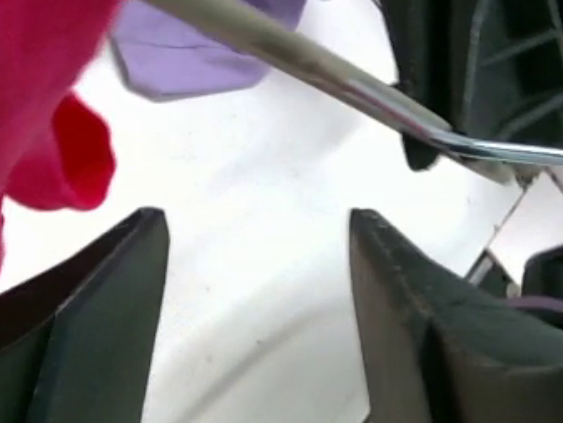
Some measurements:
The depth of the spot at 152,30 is 54.6 centimetres.
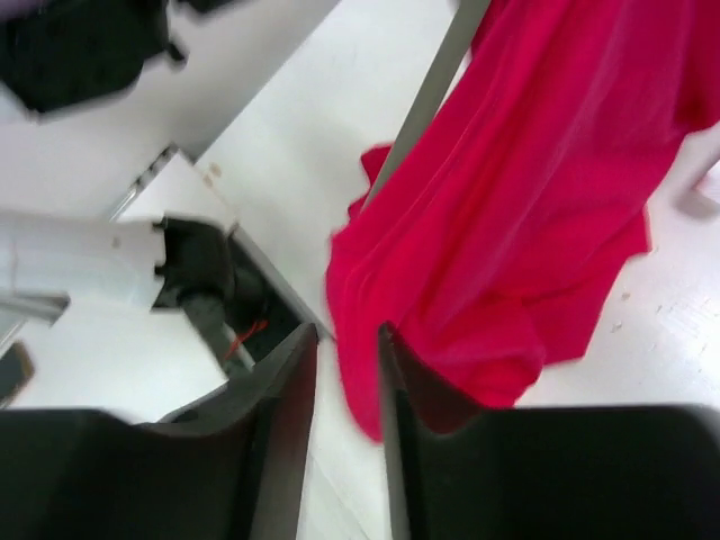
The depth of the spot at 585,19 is 18.8 centimetres.
